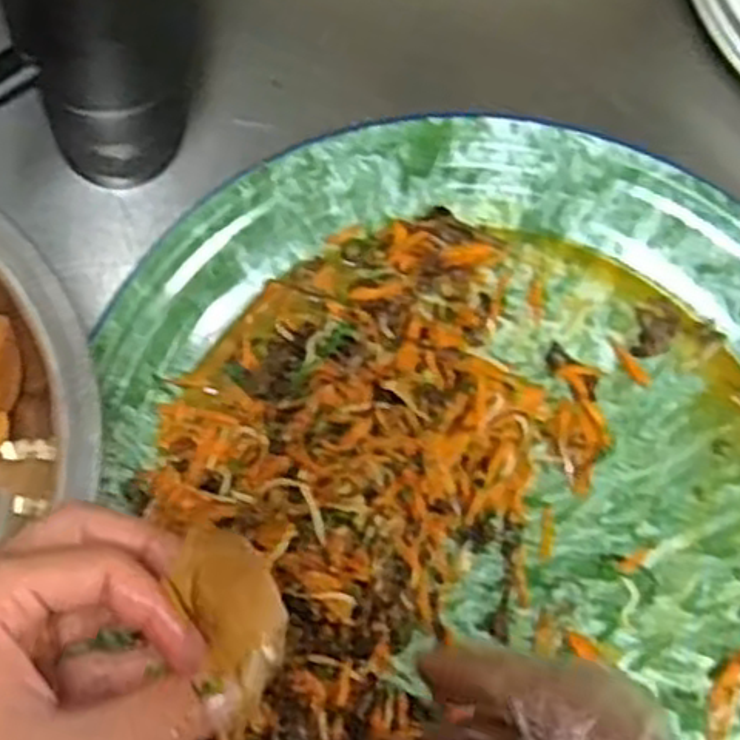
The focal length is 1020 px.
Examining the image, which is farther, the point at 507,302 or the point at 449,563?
the point at 507,302

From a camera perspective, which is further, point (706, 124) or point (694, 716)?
point (706, 124)

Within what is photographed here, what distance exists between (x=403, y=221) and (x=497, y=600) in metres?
0.218

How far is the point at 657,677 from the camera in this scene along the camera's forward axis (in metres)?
0.527

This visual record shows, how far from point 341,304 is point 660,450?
18.9 centimetres

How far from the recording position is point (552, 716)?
0.312 meters

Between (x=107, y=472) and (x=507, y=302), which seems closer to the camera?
(x=107, y=472)

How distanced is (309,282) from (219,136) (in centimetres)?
12.7

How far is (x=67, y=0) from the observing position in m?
0.458

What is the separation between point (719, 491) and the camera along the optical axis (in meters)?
0.569

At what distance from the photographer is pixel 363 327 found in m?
0.550

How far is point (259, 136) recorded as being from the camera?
25.15 inches

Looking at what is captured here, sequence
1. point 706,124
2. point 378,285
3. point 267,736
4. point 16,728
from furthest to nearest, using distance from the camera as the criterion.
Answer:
point 706,124 → point 378,285 → point 267,736 → point 16,728

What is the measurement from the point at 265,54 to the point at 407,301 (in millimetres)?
195

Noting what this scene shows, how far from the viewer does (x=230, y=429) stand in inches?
20.74

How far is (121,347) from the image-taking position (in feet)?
1.683

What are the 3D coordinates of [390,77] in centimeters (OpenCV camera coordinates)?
(1.2, -19.2, 66.7)

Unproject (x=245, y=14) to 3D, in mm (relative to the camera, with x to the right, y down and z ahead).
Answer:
(-79, -224, 629)

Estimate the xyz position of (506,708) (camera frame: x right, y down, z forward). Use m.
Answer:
(0.040, 0.101, 0.318)

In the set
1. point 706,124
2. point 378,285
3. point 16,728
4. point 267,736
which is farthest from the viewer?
point 706,124

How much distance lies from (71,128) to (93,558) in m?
0.311

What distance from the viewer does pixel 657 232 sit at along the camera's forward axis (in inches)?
23.95

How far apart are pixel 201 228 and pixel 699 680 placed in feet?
1.117
